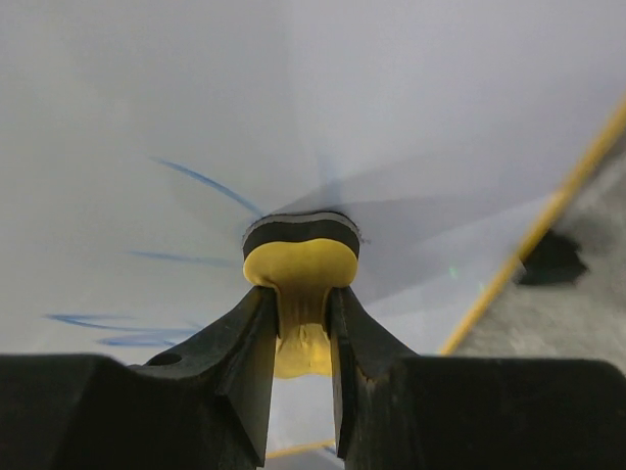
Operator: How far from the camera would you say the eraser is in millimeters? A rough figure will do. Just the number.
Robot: 122
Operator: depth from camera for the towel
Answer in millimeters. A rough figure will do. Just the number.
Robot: not found
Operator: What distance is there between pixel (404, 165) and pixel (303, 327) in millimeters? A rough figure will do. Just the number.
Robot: 66
